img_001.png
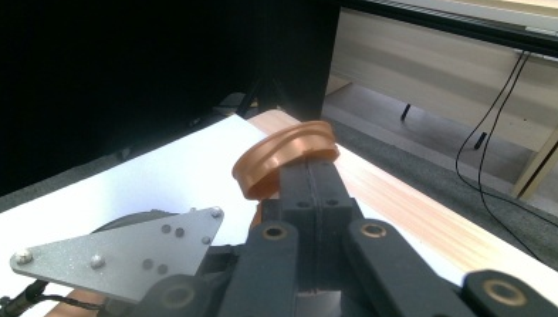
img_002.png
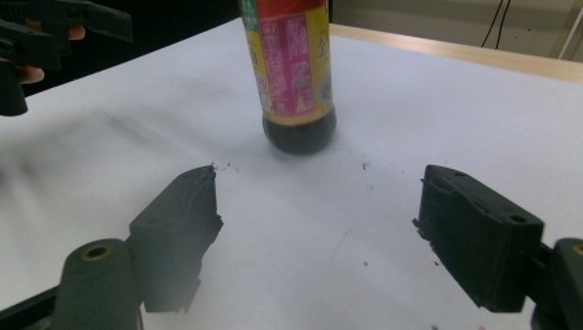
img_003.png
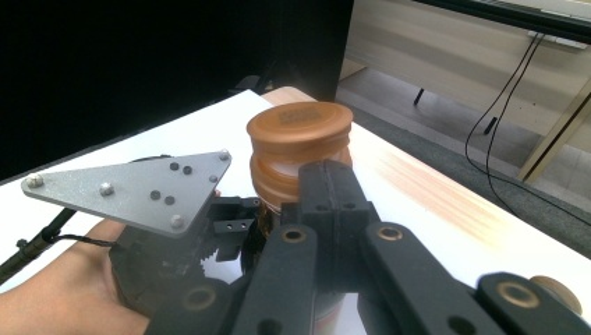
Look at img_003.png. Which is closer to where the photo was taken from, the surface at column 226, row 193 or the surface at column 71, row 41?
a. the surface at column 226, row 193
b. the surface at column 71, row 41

a. the surface at column 226, row 193

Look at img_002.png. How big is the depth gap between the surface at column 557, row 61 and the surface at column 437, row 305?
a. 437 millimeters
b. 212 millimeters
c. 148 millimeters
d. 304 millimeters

b. 212 millimeters

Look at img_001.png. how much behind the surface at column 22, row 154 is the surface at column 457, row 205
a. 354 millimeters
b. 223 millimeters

a. 354 millimeters

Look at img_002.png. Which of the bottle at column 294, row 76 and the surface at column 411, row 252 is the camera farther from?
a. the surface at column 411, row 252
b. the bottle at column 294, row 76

b. the bottle at column 294, row 76

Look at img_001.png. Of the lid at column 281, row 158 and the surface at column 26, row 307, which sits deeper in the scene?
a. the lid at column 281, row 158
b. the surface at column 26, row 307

b. the surface at column 26, row 307

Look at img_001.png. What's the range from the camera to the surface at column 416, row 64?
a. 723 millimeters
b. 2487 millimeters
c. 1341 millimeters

c. 1341 millimeters

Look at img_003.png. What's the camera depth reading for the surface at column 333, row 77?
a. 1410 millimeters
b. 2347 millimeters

a. 1410 millimeters

